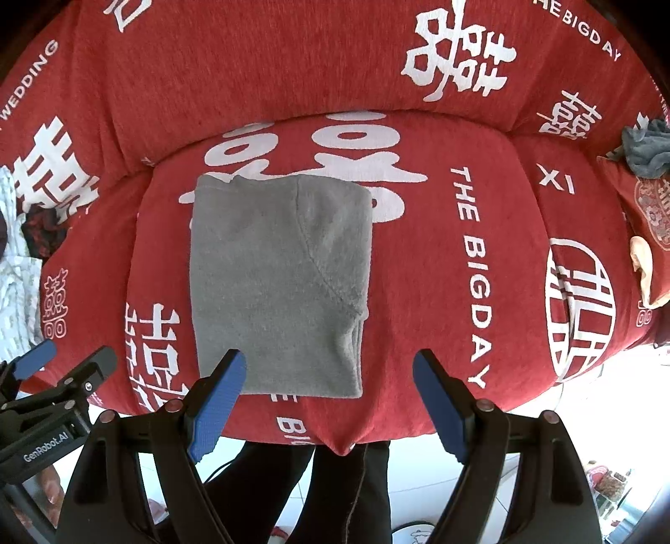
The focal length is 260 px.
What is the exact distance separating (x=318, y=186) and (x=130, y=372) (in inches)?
17.38

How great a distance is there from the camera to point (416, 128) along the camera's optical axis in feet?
1.182

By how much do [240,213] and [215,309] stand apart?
4.69 inches

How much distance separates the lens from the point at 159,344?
319mm

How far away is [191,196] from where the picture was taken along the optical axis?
0.360 metres

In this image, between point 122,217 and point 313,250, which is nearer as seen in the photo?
point 313,250

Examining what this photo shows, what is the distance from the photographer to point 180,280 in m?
0.331

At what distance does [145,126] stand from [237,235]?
0.289 meters

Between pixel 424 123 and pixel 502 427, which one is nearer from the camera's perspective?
pixel 502 427

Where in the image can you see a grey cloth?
(647, 149)

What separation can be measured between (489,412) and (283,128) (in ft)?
1.493

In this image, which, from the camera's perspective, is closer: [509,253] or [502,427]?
[502,427]

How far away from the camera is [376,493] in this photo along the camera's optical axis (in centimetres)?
31.0

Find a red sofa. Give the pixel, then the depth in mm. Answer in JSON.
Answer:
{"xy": [419, 272], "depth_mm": 306}

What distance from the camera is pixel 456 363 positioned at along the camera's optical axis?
28.9 cm

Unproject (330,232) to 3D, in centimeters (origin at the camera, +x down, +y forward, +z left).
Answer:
(-5.2, 27.3, -0.1)

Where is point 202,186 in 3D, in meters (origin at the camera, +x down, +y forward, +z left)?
(-0.130, 0.305, 0.174)

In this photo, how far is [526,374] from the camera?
0.287 metres

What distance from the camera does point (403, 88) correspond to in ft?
0.959
